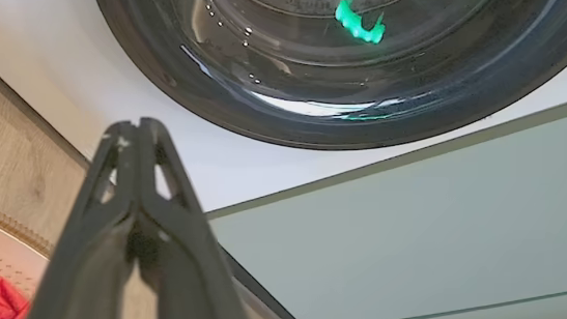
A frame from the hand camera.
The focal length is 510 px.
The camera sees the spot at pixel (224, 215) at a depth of 83 cm.
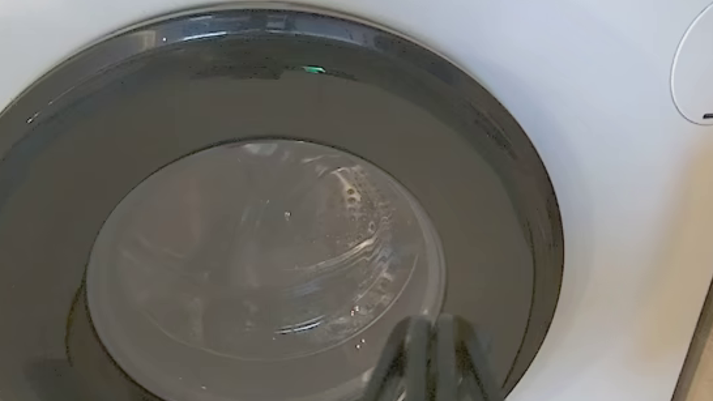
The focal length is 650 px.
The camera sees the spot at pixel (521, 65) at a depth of 50 cm.
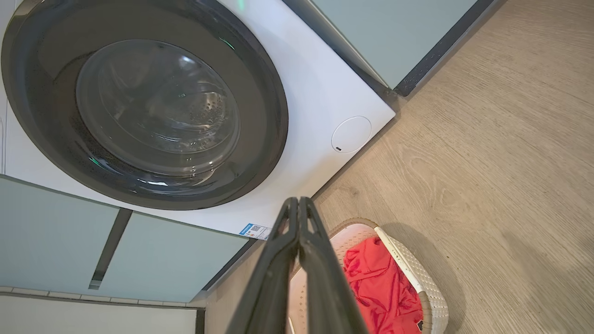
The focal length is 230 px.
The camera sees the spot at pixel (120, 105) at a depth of 45 cm.
